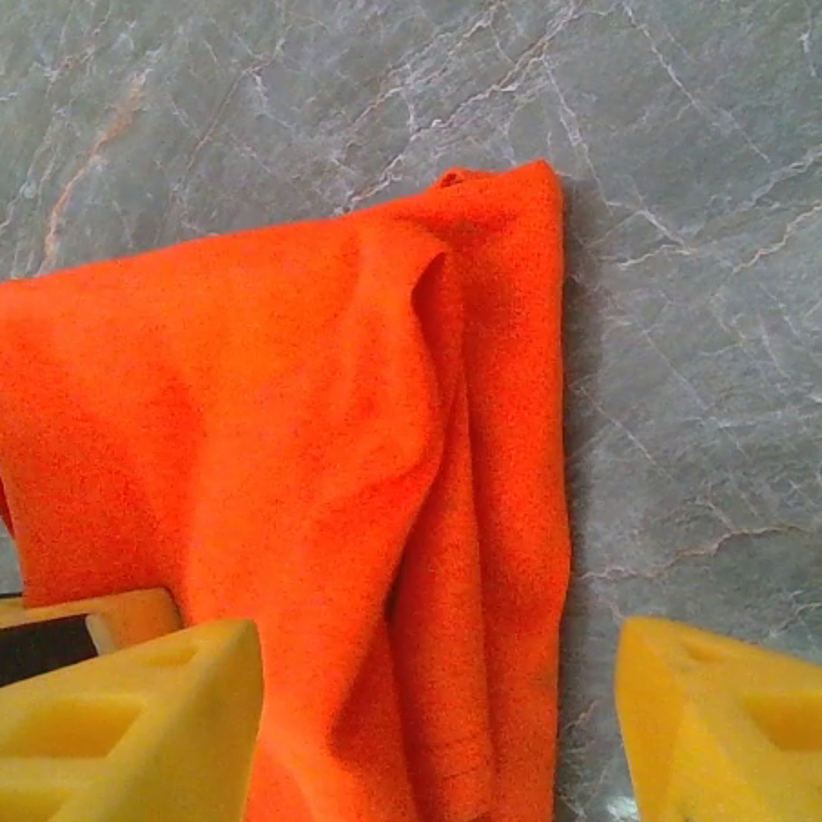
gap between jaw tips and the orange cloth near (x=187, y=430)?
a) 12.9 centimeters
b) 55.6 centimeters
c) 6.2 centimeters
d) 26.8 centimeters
a
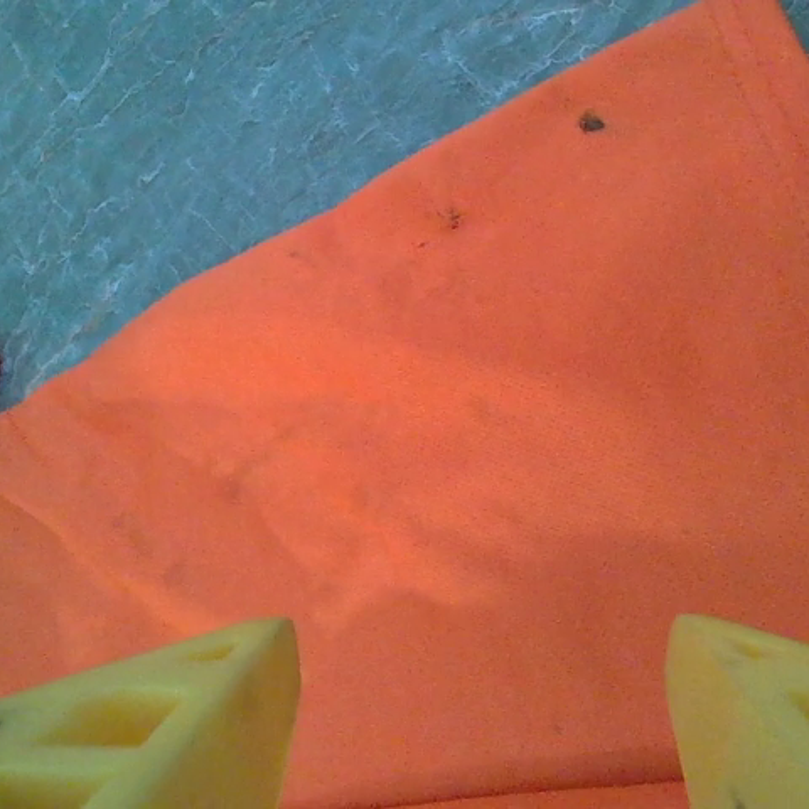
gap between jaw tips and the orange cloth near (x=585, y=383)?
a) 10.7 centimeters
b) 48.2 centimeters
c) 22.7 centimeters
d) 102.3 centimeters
a
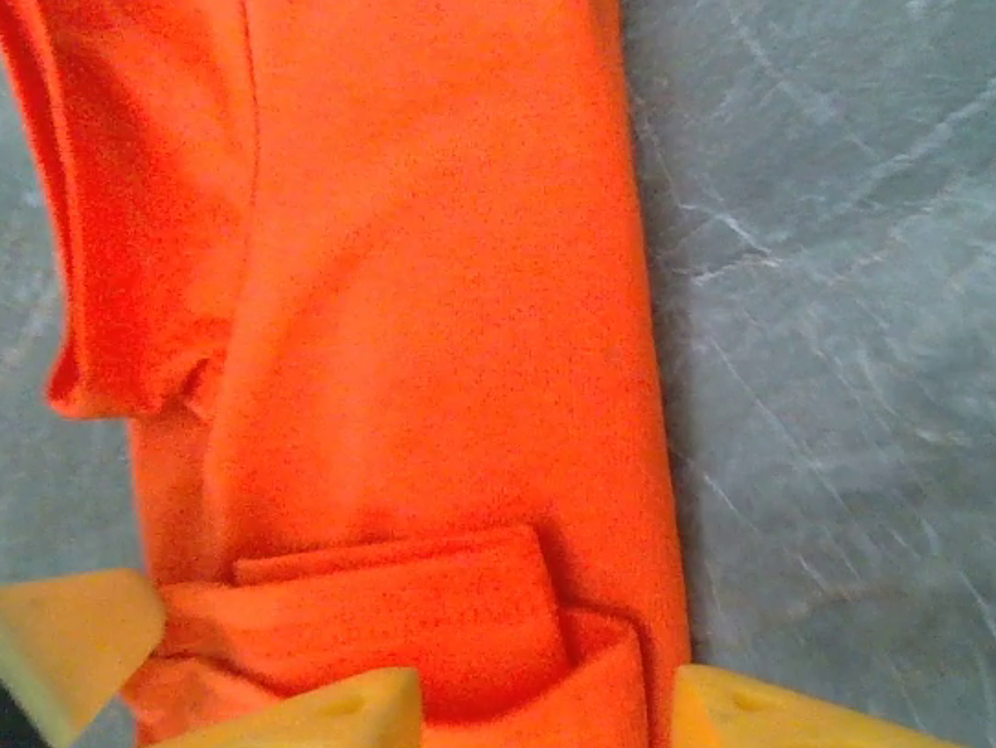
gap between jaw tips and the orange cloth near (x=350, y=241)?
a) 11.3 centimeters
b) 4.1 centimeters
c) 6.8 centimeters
a
